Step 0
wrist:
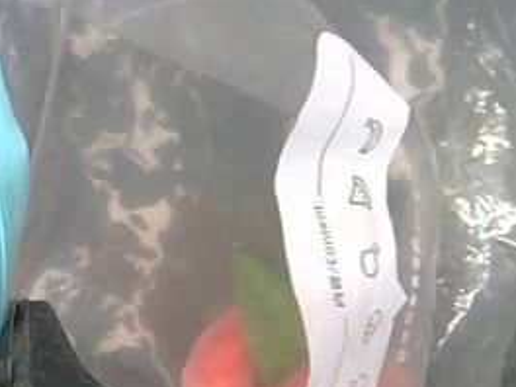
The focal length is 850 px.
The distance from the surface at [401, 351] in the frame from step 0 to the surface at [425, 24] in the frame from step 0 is 12.3 centimetres.
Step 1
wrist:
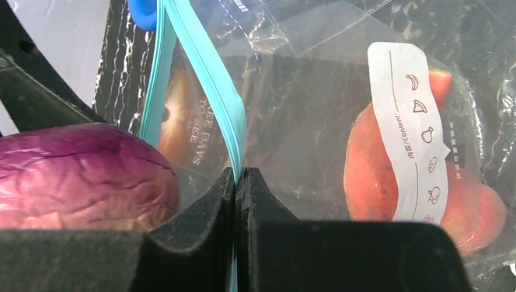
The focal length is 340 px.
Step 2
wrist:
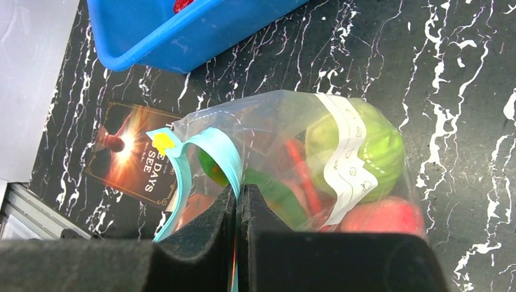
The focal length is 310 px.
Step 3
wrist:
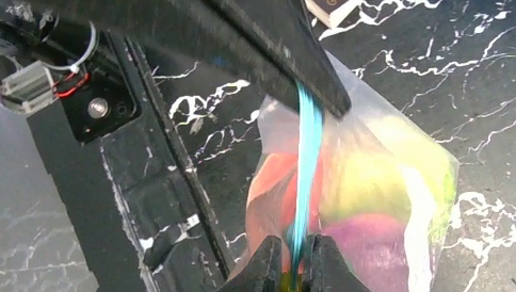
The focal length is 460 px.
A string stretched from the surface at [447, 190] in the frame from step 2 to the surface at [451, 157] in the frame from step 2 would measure 3.5 centimetres.
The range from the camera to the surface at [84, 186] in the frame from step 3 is 46.6 centimetres.
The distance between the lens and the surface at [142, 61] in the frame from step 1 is 57.8 centimetres.
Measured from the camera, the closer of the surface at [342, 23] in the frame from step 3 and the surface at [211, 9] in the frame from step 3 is the surface at [211, 9] in the frame from step 3.
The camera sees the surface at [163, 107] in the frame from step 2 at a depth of 49.5 centimetres.
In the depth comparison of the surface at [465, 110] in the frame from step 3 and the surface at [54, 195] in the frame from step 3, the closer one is the surface at [465, 110] in the frame from step 3.
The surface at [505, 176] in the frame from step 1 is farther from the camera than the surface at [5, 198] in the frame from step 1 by 18.7 centimetres.
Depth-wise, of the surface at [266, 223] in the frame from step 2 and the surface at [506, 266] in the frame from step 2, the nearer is the surface at [266, 223] in the frame from step 2.
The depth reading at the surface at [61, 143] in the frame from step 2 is 60.3 centimetres.
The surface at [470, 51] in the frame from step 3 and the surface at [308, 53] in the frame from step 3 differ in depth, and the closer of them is the surface at [308, 53] in the frame from step 3.
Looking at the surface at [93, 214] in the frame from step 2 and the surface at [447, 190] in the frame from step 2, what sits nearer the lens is the surface at [447, 190] in the frame from step 2.
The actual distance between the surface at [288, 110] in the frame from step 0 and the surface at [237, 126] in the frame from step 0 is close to 1.9 centimetres.
